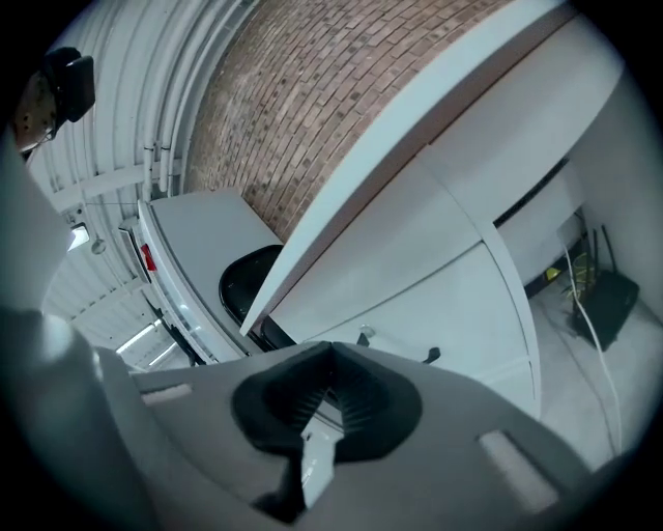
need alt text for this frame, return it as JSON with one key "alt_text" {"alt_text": "Fisheye wrist-camera view of a dark gripper in front of white cabinets, with a brick wall and a white corrugated ceiling behind"}
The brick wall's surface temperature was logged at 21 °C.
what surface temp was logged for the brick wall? The brick wall's surface temperature was logged at 21 °C.
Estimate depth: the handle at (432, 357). Roughly 14.7 centimetres.
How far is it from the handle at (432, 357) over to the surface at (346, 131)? About 77.4 centimetres, straight-line.
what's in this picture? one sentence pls A tilted fisheye view past a gripper with dark jaws shows white cabinetry, a brick wall, a black chair-like object and a white ribbed ceiling.
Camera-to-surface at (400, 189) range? I'd estimate 10.3 centimetres.
